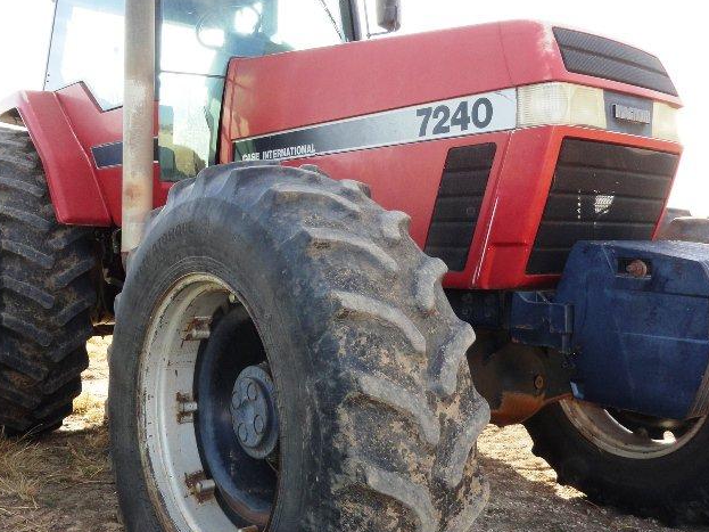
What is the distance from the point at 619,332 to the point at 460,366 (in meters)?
0.87

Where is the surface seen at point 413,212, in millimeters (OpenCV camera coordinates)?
(197, -181, 2620)

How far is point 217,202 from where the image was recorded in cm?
206

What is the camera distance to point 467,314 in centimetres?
278

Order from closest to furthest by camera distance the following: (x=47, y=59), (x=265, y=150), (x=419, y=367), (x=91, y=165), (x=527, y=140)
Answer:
(x=419, y=367) → (x=527, y=140) → (x=265, y=150) → (x=91, y=165) → (x=47, y=59)

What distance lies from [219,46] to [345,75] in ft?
2.57

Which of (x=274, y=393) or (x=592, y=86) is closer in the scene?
(x=274, y=393)

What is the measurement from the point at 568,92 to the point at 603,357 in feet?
2.70

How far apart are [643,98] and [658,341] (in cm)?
84

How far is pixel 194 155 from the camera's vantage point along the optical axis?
10.4ft

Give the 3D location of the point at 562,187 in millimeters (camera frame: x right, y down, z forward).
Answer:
(656, -251, 2497)

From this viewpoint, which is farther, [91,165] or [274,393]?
[91,165]

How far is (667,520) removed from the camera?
325 cm

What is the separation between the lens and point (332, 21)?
139 inches

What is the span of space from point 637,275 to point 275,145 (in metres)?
1.34

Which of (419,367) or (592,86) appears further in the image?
(592,86)

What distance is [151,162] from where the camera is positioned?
282cm

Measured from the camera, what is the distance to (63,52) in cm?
410

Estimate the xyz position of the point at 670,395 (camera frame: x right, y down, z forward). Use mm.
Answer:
(922, 376, 2370)

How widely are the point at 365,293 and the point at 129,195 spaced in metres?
1.38

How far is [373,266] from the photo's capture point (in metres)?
1.81

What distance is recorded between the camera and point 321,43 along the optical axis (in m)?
3.49

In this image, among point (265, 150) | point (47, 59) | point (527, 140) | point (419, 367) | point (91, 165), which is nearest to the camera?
point (419, 367)
